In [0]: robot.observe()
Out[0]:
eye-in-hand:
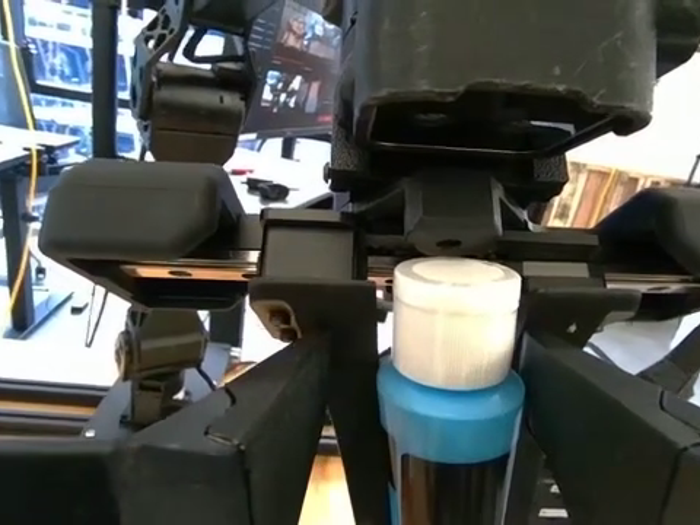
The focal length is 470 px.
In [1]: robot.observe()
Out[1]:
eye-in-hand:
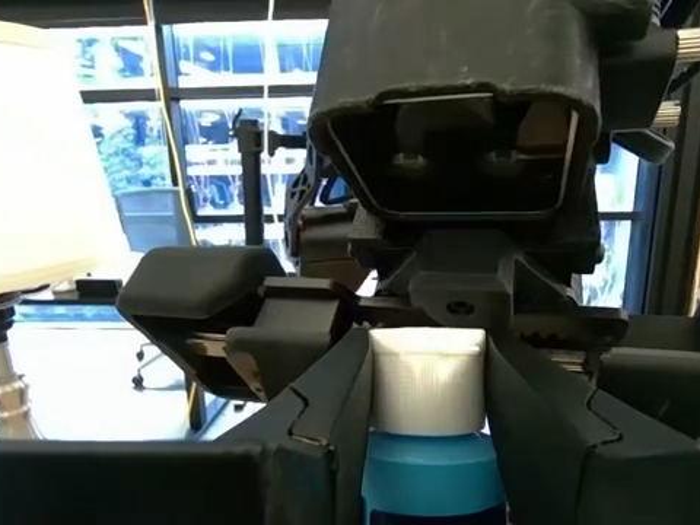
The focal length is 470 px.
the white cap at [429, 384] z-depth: 0.096 meters.
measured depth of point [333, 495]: 0.062 meters.
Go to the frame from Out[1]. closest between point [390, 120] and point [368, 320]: Point [390, 120].
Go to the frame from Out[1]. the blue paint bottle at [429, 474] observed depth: 0.091 meters.
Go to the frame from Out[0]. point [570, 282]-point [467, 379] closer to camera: Point [467, 379].
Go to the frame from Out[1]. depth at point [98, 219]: 0.428 meters.
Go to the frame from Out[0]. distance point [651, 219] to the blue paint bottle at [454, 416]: 0.069 meters.
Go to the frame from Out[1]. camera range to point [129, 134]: 2.666 meters.
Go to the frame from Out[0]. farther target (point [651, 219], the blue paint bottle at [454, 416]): Point [651, 219].
